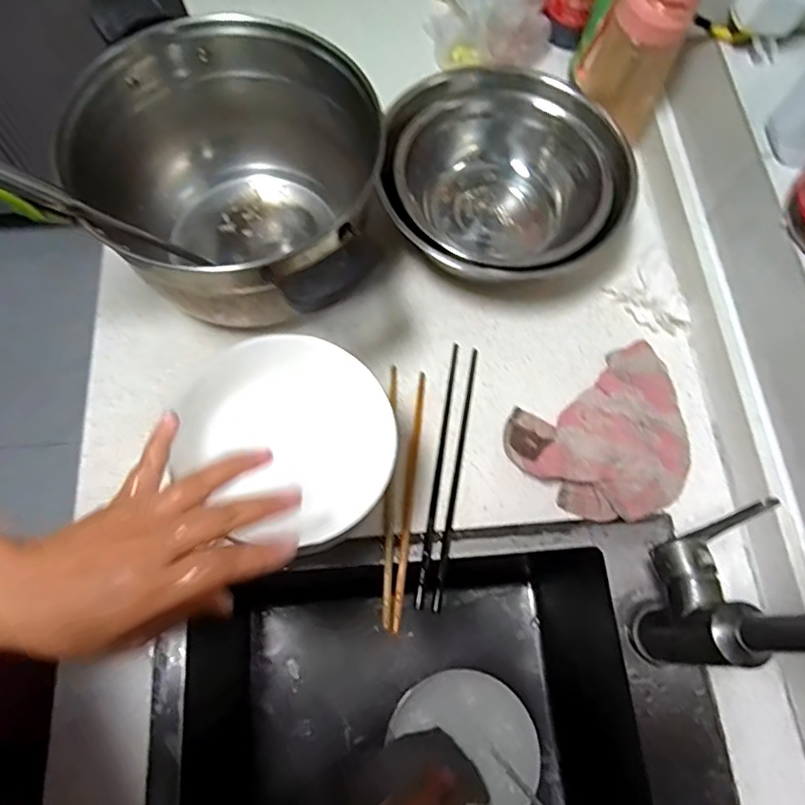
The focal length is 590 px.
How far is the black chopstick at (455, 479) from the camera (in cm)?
52.6
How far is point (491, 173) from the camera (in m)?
0.526
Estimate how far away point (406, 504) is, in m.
0.513
